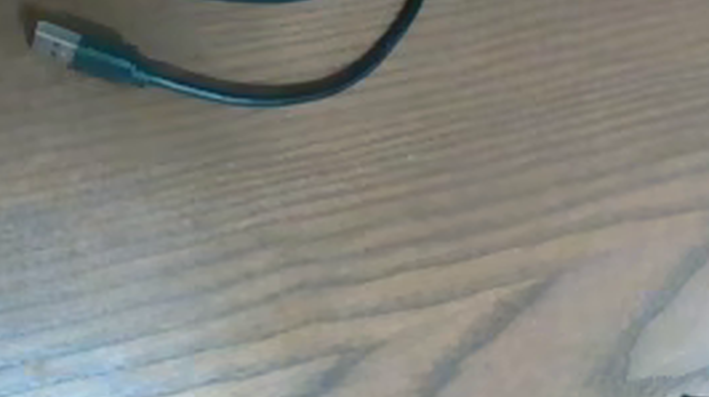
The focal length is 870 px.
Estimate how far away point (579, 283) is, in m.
0.324
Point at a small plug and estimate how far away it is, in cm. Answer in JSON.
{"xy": [105, 59], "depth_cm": 25.6}
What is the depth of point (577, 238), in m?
0.326
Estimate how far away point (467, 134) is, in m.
0.312
